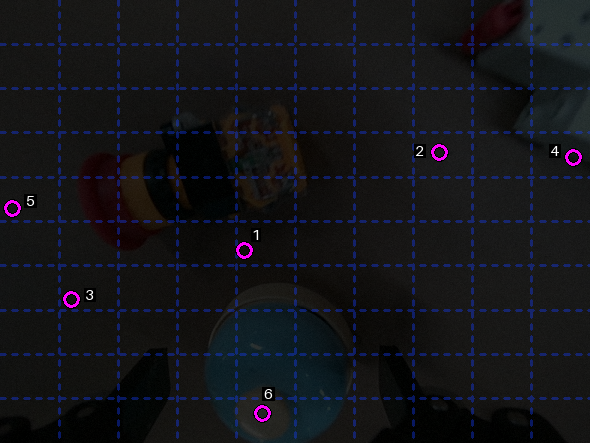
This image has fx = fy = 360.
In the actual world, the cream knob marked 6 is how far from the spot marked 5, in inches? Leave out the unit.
5.9
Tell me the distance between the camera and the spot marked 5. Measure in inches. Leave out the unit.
6.6
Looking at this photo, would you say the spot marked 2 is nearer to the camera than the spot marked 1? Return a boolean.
true
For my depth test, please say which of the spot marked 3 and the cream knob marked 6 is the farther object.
spot marked 3
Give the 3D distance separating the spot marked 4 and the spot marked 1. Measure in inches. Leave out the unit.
5.1
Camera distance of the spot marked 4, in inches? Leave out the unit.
5.0
